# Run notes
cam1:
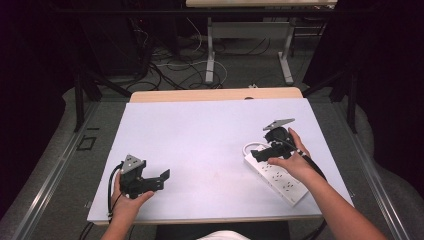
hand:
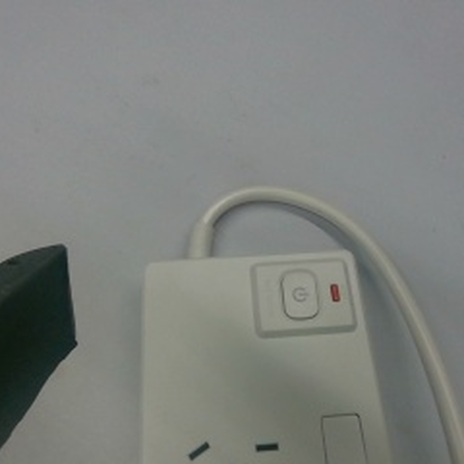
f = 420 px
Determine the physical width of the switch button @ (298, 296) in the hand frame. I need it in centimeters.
About 1.3 centimeters
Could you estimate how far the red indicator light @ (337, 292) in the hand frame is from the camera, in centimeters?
About 16.1 centimeters
